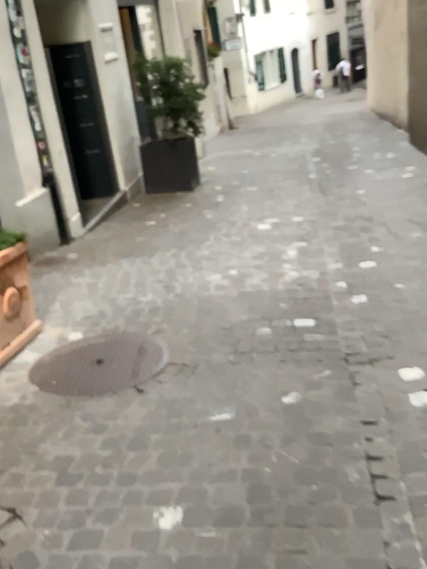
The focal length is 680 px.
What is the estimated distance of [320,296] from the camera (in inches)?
162

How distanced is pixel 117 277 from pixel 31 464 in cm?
231

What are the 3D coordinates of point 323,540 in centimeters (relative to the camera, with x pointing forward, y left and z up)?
(210, -33, -77)

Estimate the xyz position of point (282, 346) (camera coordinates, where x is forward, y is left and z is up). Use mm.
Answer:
(3482, -350, -315)

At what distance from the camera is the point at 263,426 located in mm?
2747

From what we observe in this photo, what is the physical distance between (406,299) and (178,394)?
4.95 ft

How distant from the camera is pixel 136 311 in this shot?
420 cm

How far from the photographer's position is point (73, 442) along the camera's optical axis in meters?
2.79

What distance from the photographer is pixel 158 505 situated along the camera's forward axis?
2.34 metres

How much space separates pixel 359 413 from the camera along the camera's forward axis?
9.05ft

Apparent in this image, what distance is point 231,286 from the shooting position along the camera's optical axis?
4.46 metres

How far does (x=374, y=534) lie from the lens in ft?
6.92

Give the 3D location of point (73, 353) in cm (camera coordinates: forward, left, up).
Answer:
(364, 74, -36)

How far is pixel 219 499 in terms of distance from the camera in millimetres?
2333
